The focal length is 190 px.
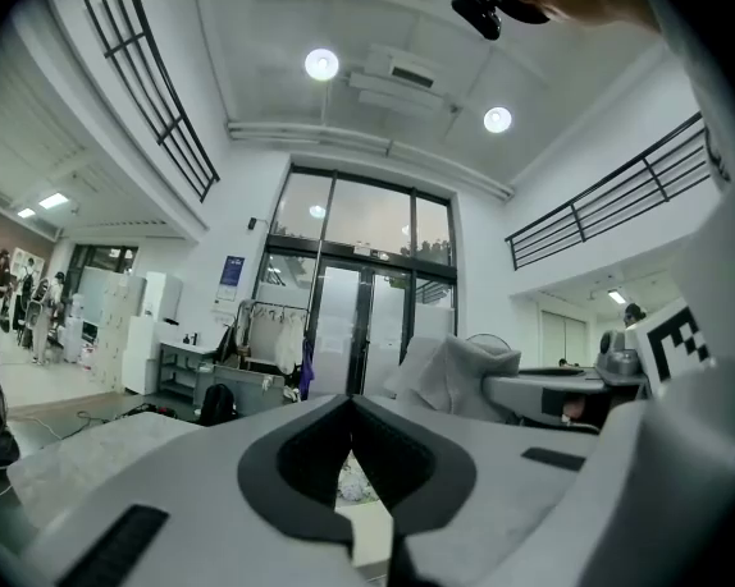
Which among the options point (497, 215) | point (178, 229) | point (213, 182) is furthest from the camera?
point (497, 215)

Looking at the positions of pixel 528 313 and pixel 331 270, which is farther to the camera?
pixel 528 313

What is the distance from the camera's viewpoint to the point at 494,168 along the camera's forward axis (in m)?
3.642

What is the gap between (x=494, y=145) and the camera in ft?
10.206

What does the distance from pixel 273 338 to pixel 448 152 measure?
16.453ft

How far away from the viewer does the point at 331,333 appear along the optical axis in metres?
2.898

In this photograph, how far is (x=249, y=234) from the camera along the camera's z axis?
2597 millimetres

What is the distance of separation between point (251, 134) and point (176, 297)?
323.3cm

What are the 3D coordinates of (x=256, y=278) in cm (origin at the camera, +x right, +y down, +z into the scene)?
(-172.0, -25.2, 272.5)

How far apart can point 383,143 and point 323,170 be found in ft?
4.318

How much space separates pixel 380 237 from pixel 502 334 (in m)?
2.889

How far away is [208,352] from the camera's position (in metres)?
1.866

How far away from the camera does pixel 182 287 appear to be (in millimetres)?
2144

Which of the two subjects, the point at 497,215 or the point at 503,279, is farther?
the point at 497,215

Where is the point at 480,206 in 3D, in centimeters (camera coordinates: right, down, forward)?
(262.6, -200.0, 398.1)

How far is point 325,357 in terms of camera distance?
9.177 feet

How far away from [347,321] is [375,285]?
0.770 metres

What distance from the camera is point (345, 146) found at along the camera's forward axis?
10.790 feet

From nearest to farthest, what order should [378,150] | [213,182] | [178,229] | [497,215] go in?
[178,229]
[213,182]
[378,150]
[497,215]

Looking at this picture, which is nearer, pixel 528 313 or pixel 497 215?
pixel 528 313

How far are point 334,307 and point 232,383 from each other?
1.791 m

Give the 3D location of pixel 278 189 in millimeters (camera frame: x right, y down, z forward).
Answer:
(-1539, -1864, 2987)

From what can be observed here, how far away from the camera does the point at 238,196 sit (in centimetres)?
269.0
